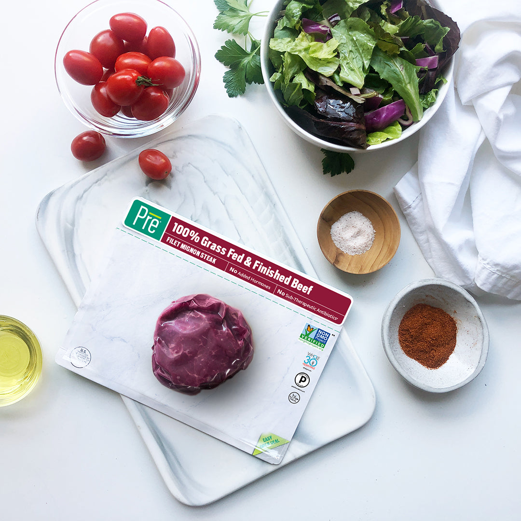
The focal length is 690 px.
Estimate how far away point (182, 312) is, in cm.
53.0
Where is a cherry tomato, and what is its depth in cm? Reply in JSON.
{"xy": [83, 67], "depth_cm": 50.0}
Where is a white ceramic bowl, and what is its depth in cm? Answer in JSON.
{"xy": [464, 335], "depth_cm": 55.4}
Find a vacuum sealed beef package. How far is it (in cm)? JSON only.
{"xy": [204, 331], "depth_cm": 52.1}
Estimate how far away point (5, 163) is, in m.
0.55
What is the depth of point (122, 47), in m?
0.52
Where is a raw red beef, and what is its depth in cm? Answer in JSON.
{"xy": [200, 343], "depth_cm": 52.2}
